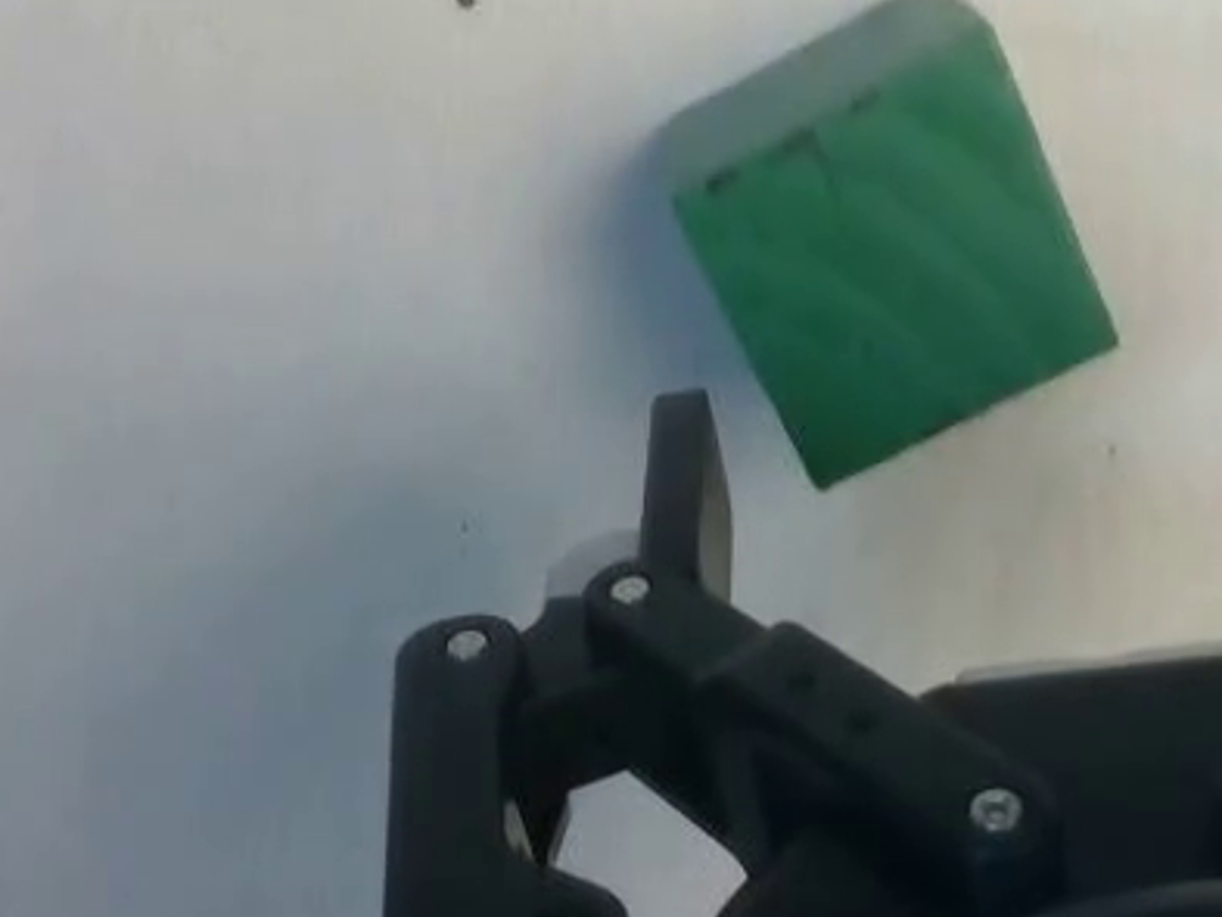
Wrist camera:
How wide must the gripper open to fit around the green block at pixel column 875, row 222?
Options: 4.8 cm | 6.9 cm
4.8 cm
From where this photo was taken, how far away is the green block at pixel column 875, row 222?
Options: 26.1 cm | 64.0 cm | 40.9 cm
26.1 cm
